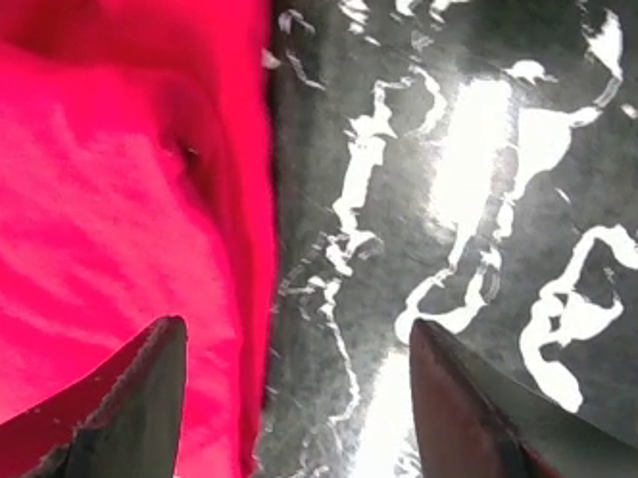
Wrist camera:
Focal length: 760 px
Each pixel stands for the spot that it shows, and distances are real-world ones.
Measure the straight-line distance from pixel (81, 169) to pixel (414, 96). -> 9.1 centimeters
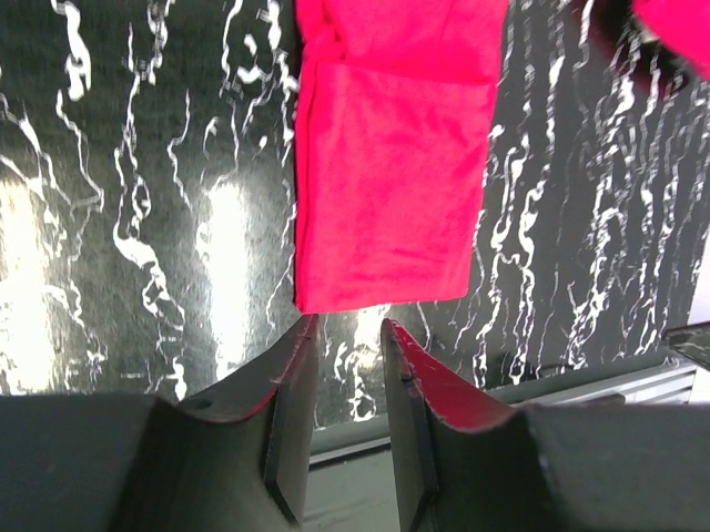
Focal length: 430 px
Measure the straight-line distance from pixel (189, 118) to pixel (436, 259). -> 23.9 centimeters
